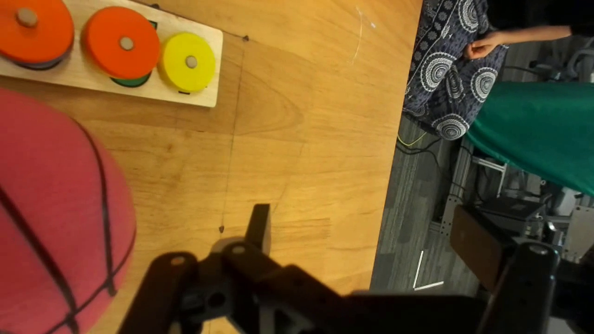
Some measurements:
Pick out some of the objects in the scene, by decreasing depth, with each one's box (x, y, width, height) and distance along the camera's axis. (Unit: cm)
- green fabric: [467, 82, 127, 114], 168.8 cm
- yellow disc: [159, 32, 57, 60], 21.2 cm
- wooden stacking toy: [0, 0, 223, 107], 18.0 cm
- orange disc: [83, 6, 77, 73], 17.9 cm
- orange disc: [0, 0, 74, 64], 15.5 cm
- red basketball: [0, 89, 136, 245], 11.5 cm

